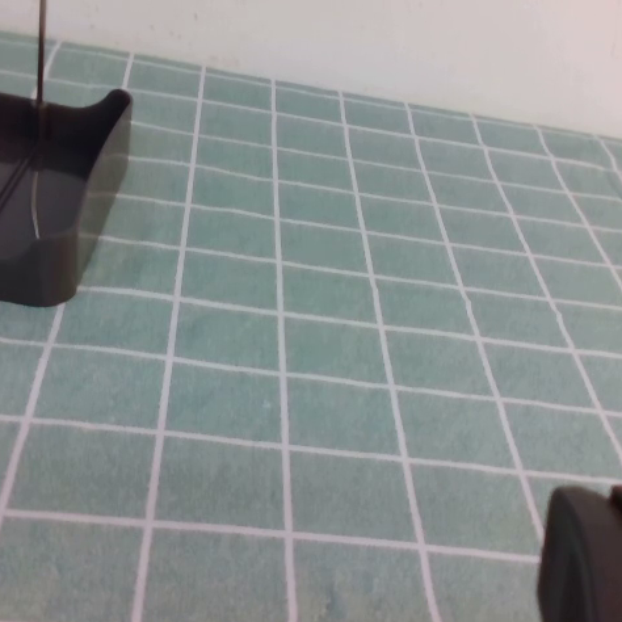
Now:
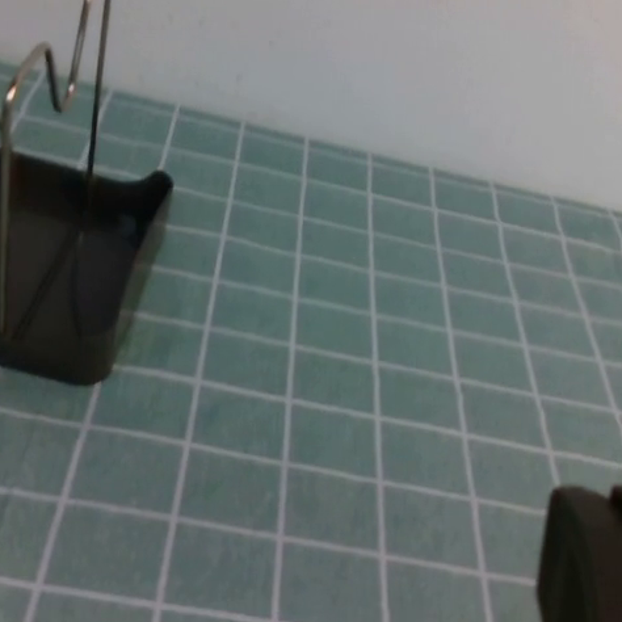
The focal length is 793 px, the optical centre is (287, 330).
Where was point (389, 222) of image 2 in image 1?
[368, 150]
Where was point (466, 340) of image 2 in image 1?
[466, 252]
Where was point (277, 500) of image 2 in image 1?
[278, 410]
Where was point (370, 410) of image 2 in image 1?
[372, 320]
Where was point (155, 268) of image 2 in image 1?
[119, 195]
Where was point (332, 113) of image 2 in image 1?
[297, 49]
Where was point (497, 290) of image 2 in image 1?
[492, 206]
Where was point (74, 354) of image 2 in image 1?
[30, 264]
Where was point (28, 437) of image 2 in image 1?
out of view
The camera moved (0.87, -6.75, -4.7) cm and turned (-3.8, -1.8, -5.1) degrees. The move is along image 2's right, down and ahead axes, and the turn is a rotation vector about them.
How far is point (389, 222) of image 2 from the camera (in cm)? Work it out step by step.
Same point in image 1: (368, 150)
Lens distortion: small
With the camera's turn undone = (368, 150) rotated by (3.8, 1.8, 5.1) degrees = (413, 102)
Disparity in y = 102 - 222 = -120 px
Pixels from centre = 102 - 330 = -228 px
Depth = (focal length * move down - pixels from centre * move ahead) / disparity = (793 * (-6.75) - (-228) * (-4.7)) / (-120) = (-5352.75 - 1071.6) / (-120) = -6424.35 / (-120) = 53.5 cm
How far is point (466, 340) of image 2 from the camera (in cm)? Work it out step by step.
Same point in image 1: (466, 252)
Lens distortion: small
With the camera's turn undone = (466, 252) rotated by (3.8, 1.8, 5.1) degrees = (503, 215)
Disparity in y = 215 - 340 = -125 px
Pixels from centre = 215 - 330 = -115 px
Depth = (focal length * move down - pixels from centre * move ahead) / disparity = (793 * (-6.75) - (-115) * (-4.7)) / (-125) = (-5352.75 - 540.5) / (-125) = -5893.25 / (-125) = 47.1 cm
